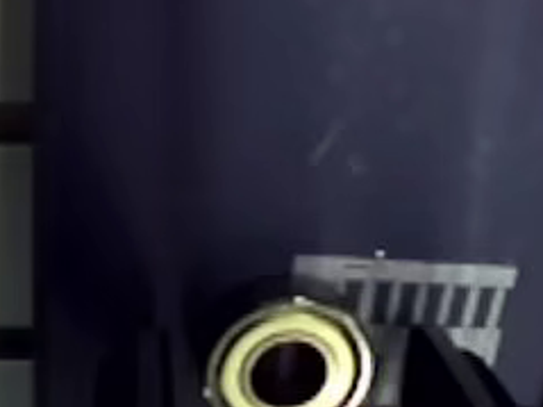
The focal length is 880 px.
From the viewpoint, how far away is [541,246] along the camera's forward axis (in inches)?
7.26

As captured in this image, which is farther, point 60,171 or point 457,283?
point 457,283

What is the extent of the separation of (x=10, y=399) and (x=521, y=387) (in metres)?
0.119

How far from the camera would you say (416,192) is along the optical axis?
0.176 meters

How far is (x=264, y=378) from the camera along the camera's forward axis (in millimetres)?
177

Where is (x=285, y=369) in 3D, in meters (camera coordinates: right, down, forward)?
(0.003, 0.034, 0.178)

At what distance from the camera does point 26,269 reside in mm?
176

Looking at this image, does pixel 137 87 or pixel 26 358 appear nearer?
pixel 137 87

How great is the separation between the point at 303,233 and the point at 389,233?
0.71 inches

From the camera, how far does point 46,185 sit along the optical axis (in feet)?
0.506

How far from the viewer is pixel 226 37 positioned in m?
0.160

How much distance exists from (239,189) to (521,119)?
0.060 m

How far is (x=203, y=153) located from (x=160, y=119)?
11mm

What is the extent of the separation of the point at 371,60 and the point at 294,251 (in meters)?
0.042

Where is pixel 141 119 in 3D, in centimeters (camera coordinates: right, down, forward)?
(-2.4, -1.6, 16.2)

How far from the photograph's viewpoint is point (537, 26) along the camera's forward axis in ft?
0.547

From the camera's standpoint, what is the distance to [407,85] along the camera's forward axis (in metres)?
0.168

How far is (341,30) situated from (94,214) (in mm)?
59

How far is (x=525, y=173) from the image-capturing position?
0.178 m

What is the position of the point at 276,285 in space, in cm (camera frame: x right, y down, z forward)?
(0.1, 1.7, 17.9)
